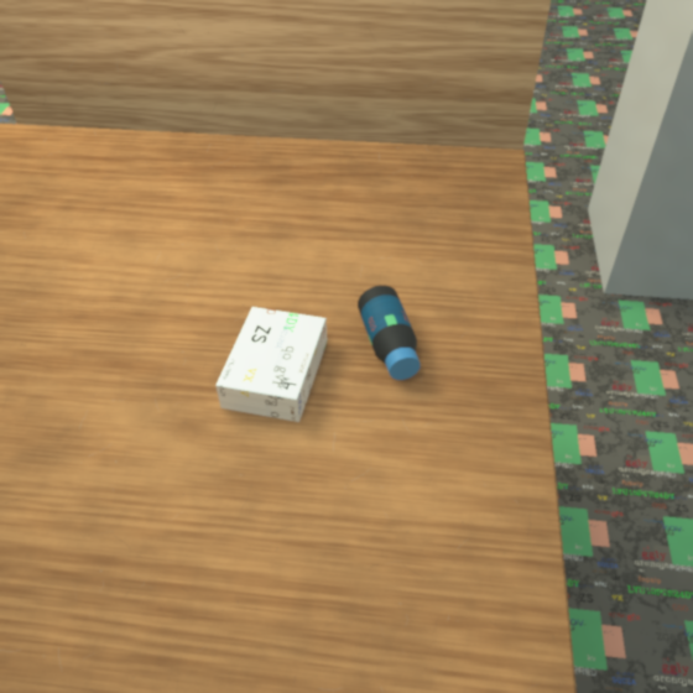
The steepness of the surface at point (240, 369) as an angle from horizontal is 0 degrees.
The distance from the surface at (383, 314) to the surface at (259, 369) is 12.9 cm.
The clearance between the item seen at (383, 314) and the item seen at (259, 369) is 3.7 cm.
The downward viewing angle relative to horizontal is 47 degrees.
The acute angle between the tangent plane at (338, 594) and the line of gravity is 90 degrees.
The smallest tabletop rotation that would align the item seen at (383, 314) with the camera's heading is 13 degrees.
